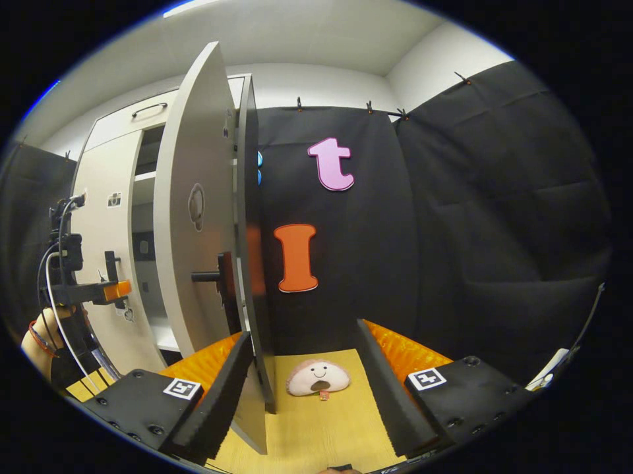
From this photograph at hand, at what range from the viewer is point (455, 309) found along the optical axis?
2.519ft

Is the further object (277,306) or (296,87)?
(296,87)

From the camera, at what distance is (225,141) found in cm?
32.0

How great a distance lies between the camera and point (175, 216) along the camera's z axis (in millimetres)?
143

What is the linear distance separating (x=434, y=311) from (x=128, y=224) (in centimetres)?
119.8

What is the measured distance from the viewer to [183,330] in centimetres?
13.3

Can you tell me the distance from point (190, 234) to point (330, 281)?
2.541 feet

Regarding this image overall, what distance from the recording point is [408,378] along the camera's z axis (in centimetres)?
6.6

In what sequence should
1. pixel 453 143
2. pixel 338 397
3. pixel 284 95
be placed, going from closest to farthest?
1. pixel 338 397
2. pixel 453 143
3. pixel 284 95

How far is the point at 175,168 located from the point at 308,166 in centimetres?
82.4

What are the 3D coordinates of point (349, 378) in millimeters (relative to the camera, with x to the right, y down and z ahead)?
(121, 524, 540)

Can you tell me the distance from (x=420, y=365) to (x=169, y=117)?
27.7 cm

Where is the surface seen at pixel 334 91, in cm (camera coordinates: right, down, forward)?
(15.7, -114.4, 113.4)

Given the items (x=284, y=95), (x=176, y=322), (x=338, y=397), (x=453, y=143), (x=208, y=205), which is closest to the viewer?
(x=176, y=322)

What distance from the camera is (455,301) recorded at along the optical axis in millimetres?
775

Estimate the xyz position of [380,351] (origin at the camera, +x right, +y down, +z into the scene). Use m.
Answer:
(0.039, 0.075, 0.101)

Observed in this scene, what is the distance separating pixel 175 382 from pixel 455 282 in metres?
1.028

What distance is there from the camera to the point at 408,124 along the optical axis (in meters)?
0.976

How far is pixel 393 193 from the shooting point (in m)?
0.952

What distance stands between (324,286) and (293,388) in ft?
1.641

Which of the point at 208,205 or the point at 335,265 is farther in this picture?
the point at 335,265

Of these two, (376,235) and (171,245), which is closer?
(171,245)

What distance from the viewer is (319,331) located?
87.4 centimetres
